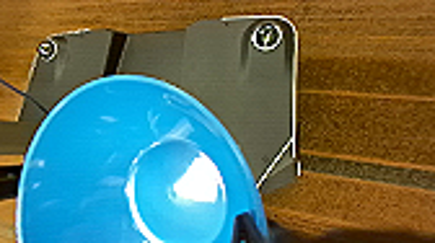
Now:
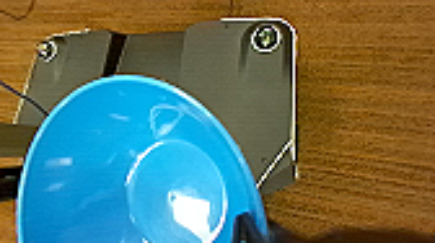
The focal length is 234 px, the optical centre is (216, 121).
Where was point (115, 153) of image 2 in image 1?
moved
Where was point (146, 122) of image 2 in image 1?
moved
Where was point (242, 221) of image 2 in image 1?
on the gripper
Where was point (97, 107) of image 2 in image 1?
moved
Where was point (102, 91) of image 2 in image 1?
on the gripper
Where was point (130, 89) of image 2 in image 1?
on the gripper
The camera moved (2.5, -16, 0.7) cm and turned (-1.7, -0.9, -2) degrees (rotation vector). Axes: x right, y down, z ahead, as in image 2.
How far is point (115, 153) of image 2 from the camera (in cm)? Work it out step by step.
Same point in image 1: it moved, so can't triangulate
Depth by eye ≈ 18.4 cm
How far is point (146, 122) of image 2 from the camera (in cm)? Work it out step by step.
Same point in image 1: it moved, so can't triangulate
Depth by eye ≈ 17.3 cm
